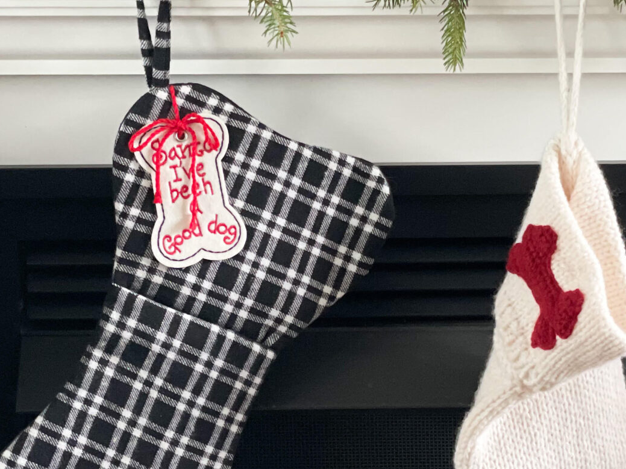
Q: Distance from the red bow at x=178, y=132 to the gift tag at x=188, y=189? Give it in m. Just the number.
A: 0.05
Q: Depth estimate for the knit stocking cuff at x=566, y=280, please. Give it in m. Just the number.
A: 1.20
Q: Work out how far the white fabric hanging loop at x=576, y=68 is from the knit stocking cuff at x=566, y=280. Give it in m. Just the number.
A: 0.17
